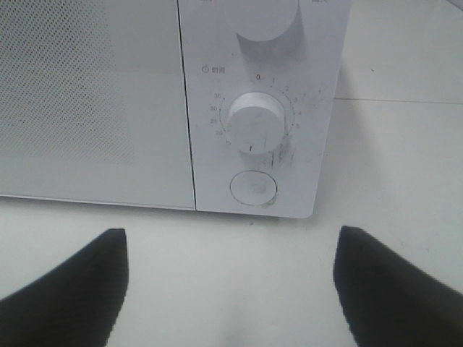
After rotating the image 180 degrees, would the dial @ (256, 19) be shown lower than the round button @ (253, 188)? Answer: yes
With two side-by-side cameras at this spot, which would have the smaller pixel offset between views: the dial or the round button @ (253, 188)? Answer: the round button
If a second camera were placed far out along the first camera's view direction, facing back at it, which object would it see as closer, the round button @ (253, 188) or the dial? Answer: the round button
